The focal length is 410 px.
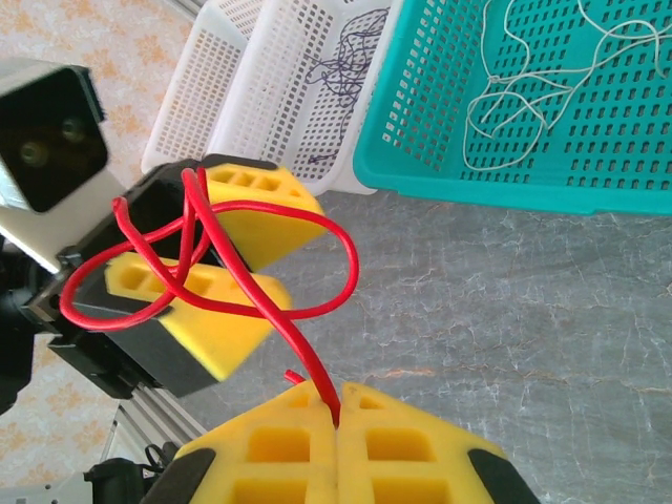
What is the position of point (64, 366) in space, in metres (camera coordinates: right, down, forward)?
(-0.478, 0.205, 0.704)

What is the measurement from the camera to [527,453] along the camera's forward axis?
306 millimetres

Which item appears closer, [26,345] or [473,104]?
[26,345]

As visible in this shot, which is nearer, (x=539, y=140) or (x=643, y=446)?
(x=643, y=446)

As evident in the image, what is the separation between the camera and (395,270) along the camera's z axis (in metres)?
0.433

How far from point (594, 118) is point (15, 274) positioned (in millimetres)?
411

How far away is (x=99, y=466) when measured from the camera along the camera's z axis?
475 millimetres

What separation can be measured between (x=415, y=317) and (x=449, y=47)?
268 mm

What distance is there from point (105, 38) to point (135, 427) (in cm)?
67.3

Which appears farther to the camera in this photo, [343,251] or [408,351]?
[343,251]

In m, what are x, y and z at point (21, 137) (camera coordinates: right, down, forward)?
(-0.105, -0.037, 0.134)

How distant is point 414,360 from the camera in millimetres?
390

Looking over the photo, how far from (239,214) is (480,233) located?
26.1 cm

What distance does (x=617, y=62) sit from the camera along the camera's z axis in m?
0.338

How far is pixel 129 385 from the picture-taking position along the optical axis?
17.5cm

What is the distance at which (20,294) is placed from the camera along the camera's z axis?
19.6 cm

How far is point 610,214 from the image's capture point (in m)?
0.311
